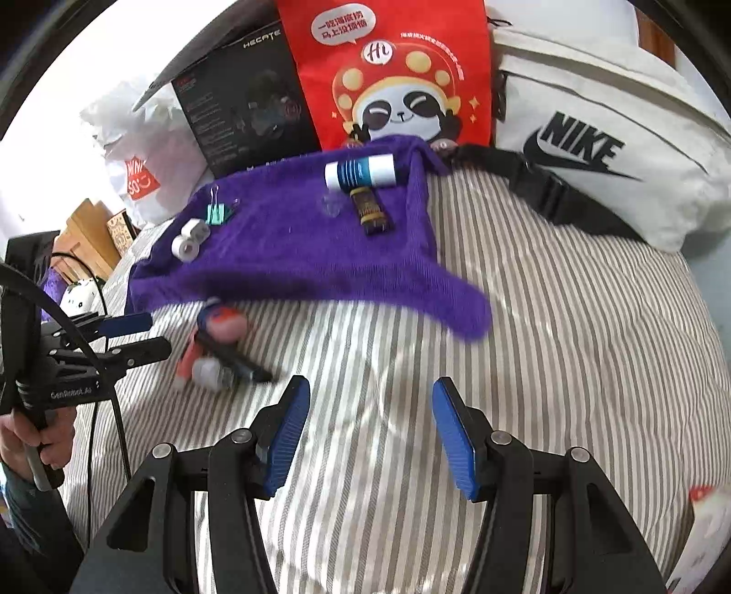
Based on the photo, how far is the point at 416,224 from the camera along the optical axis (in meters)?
0.20

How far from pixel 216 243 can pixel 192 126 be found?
0.771 feet

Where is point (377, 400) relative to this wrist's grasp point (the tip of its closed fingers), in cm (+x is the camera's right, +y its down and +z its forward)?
(0.3, 1.7, 3.2)

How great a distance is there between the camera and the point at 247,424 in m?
0.17

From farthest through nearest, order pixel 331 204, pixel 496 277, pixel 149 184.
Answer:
pixel 149 184 > pixel 331 204 > pixel 496 277

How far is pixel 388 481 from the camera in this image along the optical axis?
0.432ft

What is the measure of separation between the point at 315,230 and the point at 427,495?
24.1 cm

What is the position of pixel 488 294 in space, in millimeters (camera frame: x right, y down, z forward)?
(85, -11, 191)

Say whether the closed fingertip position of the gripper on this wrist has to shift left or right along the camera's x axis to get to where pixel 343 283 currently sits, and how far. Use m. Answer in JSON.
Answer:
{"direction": "left", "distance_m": 0.020}

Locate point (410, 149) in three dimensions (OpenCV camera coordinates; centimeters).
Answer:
(4.4, -17.7, 27.1)

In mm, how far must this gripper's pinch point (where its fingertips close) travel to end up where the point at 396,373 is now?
43

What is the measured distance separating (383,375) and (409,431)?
39 millimetres

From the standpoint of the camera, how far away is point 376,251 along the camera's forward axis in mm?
229

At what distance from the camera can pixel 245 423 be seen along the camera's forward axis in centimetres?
16.5

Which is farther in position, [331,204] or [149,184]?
[149,184]

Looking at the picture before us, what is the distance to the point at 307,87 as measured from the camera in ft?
0.86

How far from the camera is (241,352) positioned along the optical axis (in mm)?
201

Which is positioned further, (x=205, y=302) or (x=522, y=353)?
(x=205, y=302)

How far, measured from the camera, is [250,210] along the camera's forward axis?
12.71 inches

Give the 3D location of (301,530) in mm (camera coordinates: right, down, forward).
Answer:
(-39, 124, 119)

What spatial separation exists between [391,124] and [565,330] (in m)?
0.29

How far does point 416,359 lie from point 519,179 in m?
0.22

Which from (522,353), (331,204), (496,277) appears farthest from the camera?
(331,204)

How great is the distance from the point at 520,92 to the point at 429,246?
23.6cm

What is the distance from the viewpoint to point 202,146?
1.126ft

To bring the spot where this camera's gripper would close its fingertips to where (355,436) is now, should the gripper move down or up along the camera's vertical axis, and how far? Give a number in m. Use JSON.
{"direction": "down", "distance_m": 0.036}

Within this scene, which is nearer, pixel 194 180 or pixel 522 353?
pixel 522 353
